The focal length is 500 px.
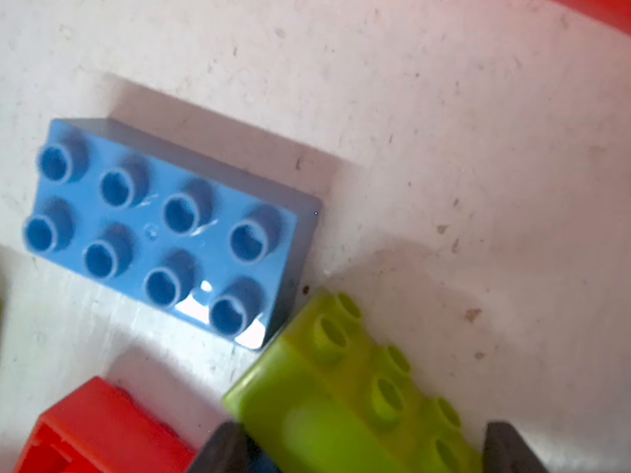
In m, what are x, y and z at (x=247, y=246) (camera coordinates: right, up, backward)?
(-0.014, -0.001, -0.111)

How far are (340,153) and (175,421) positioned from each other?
0.280 feet

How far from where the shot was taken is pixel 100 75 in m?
0.135

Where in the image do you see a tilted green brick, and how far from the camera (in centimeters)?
(389,471), 9.9 centimeters

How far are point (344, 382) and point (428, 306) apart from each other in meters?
0.031

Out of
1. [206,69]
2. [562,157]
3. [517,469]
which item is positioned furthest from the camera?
[206,69]

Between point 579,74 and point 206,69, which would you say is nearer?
point 579,74

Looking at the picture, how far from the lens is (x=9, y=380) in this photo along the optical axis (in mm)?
164

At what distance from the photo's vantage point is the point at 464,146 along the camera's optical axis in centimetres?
11.2

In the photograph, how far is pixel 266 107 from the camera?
0.124 meters

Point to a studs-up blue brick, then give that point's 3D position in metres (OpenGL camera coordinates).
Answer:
(167,232), at (-0.033, 0.002, -0.118)

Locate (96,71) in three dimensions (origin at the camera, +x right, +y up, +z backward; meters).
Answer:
(-0.058, 0.042, -0.135)

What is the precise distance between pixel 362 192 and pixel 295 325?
35 mm

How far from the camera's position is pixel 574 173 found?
106 mm

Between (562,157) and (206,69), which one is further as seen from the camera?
(206,69)

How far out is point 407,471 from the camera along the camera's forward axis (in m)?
0.098

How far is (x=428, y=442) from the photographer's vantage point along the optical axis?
0.105 metres

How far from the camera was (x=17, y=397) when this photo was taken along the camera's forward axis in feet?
0.539

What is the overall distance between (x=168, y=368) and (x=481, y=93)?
10.8 cm
